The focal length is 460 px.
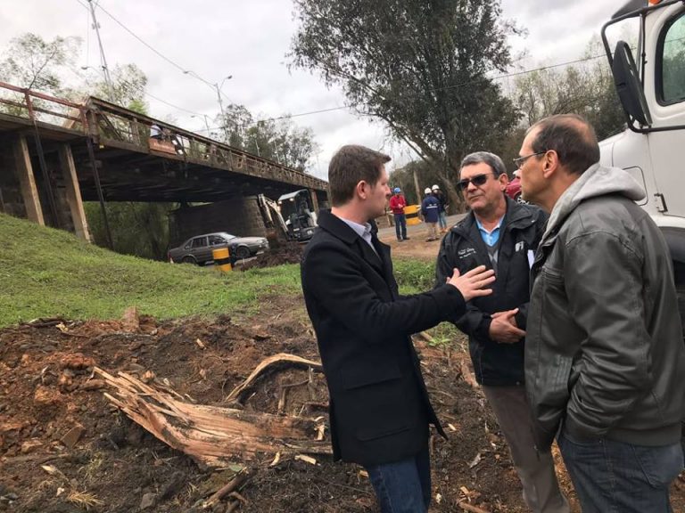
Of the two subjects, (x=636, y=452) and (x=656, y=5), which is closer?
(x=636, y=452)

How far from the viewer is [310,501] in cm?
263

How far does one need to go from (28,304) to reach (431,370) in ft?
23.0

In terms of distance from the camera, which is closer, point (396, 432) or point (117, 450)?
point (396, 432)

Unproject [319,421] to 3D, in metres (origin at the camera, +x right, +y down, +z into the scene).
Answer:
(-0.16, 1.18, 3.31)

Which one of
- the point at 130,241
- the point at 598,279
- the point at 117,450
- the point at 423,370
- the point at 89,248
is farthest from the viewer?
the point at 130,241

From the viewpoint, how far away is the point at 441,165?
1011 inches

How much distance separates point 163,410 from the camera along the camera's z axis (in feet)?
10.7

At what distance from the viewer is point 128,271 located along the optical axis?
1120cm

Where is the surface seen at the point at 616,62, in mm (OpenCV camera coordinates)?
(1653, -1169, 2783)

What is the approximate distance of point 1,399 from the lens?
386cm

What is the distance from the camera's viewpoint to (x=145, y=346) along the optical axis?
5020 mm

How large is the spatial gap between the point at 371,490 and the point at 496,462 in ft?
2.95

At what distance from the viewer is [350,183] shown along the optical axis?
1.87 m

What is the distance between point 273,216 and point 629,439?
22.3 meters

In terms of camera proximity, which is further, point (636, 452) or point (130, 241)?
point (130, 241)

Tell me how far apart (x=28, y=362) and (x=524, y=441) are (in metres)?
4.54

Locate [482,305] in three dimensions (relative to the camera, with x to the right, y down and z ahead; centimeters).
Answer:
(75, 27, 249)

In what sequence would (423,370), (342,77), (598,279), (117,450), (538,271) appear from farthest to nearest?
(342,77), (423,370), (117,450), (538,271), (598,279)

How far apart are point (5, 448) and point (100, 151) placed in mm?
13759

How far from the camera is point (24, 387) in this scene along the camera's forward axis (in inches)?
157

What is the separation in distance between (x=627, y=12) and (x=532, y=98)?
39.6 m

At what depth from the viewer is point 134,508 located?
2625mm
